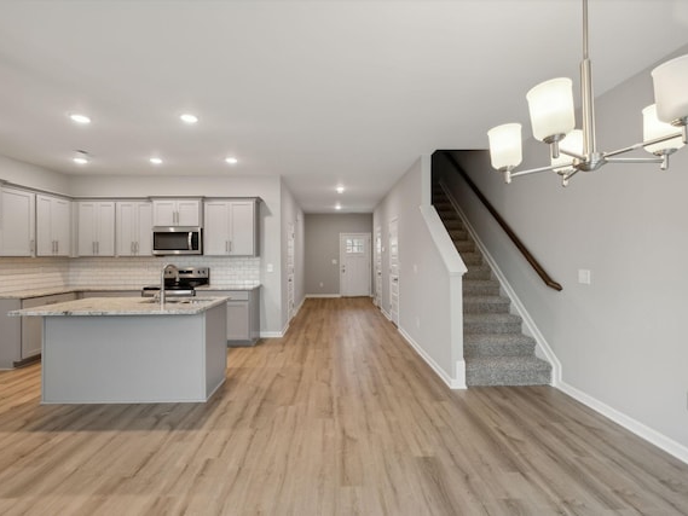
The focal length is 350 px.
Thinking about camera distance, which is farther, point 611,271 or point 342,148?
point 342,148

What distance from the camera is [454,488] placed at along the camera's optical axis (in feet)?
6.80

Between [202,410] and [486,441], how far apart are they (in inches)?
91.4

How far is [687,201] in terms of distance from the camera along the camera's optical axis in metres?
2.38

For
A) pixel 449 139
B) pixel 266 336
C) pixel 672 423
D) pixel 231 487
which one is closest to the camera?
pixel 231 487

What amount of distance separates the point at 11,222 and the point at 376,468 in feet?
17.0

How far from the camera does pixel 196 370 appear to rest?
3212 mm

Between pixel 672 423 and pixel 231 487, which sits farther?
pixel 672 423

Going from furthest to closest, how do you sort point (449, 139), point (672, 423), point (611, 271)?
1. point (449, 139)
2. point (611, 271)
3. point (672, 423)

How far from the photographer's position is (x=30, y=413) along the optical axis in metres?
2.99

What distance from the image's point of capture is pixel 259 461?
91.3 inches

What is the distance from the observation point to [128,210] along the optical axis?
538 cm

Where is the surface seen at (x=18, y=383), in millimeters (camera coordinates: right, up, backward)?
(-3531, -1364, -3720)

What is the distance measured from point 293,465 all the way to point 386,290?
574cm

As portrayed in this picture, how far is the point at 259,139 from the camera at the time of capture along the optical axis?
3.95m

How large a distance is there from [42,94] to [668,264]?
492 cm

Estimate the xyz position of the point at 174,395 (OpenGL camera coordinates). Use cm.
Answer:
(-157, -128, -322)

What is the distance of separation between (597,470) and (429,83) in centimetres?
290

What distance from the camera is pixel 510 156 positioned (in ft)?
5.83

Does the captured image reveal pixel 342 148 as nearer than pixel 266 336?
Yes

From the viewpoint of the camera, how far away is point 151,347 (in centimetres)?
320

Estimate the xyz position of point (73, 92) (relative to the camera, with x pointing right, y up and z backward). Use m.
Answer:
(-2.19, 1.34, -2.79)

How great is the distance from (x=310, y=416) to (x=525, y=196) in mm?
3414
